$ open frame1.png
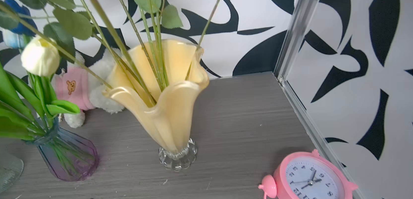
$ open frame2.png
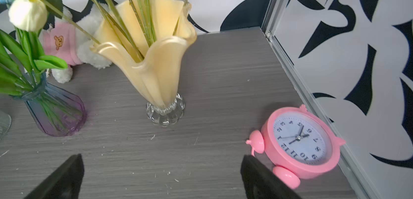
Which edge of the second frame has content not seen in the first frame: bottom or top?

bottom

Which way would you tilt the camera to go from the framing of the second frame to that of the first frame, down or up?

up

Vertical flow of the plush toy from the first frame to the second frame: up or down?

up

